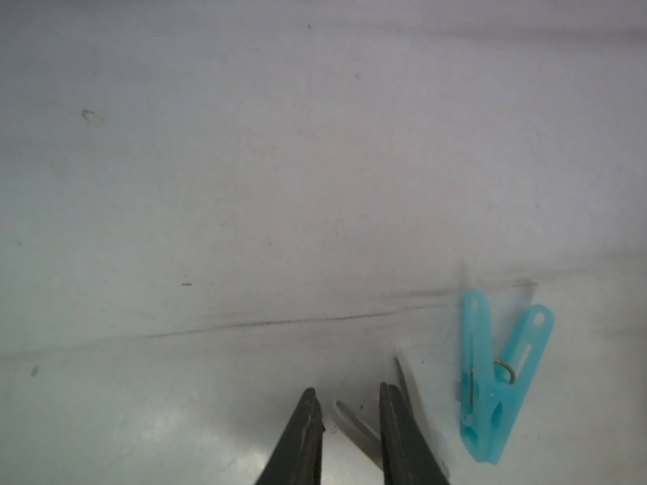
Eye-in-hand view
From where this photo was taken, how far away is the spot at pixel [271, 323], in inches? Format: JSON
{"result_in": 3.9}
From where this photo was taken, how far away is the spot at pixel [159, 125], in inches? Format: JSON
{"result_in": 3.8}
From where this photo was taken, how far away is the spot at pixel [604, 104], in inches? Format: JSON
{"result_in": 4.2}
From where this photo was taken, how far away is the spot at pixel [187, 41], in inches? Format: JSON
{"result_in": 3.8}
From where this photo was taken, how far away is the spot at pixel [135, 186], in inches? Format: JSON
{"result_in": 3.8}
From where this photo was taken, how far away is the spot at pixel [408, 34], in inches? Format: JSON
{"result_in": 4.0}
